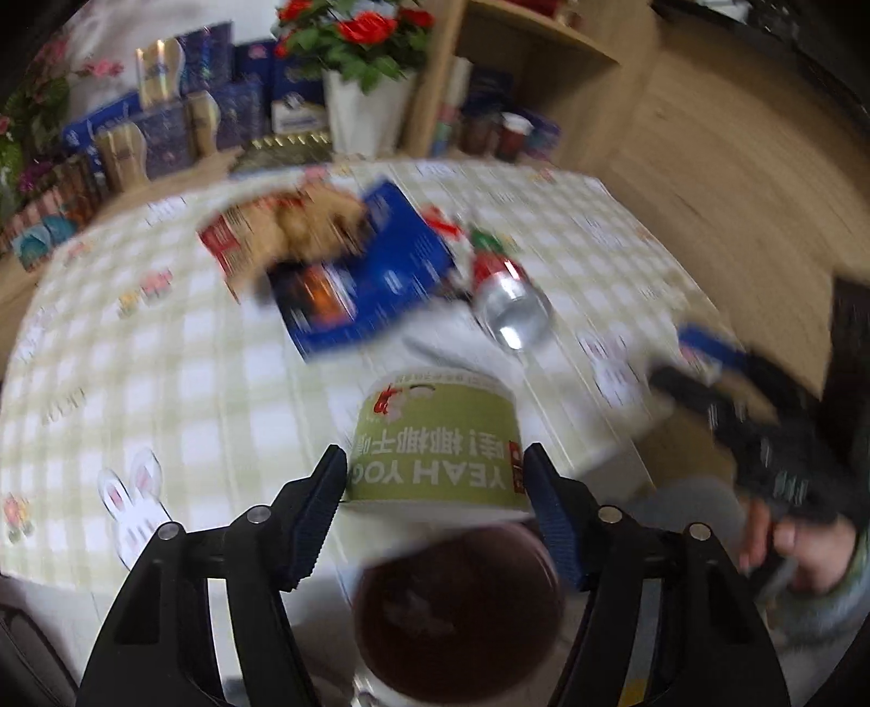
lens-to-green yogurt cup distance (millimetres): 111
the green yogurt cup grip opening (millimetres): 64
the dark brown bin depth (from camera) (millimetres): 407
